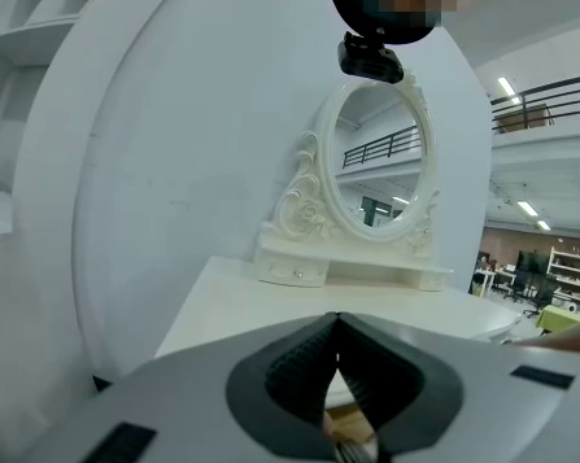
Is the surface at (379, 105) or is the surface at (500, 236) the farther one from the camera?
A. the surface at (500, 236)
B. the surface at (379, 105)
A.
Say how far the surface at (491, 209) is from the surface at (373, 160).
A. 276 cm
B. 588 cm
B.
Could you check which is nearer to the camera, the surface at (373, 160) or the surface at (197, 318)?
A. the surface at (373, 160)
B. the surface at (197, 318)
B.
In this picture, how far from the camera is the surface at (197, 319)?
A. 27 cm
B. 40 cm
A.
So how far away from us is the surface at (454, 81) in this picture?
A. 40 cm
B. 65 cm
B.
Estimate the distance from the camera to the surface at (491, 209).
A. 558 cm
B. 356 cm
B.
